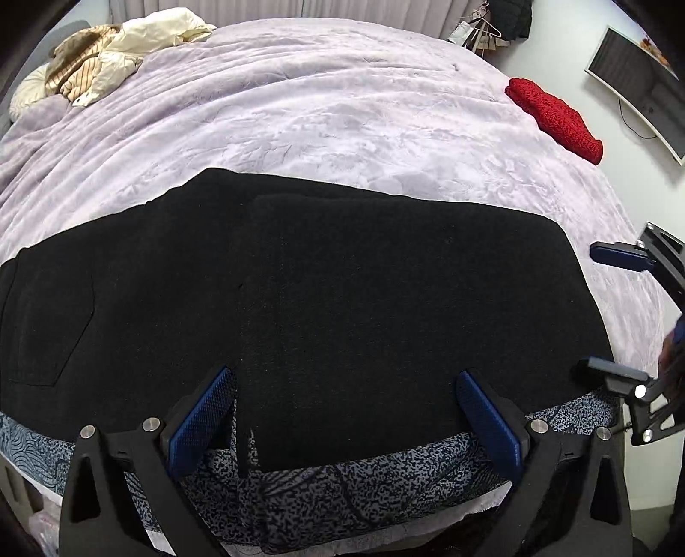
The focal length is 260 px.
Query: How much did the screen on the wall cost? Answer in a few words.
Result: Can't tell from the photo.
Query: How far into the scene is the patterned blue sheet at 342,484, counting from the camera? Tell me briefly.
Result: I'd estimate 8.1 centimeters.
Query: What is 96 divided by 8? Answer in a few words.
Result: It is twelve.
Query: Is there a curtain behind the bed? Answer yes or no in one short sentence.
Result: Yes, there is a curtain behind the bed.
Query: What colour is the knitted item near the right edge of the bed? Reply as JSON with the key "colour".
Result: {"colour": "red"}
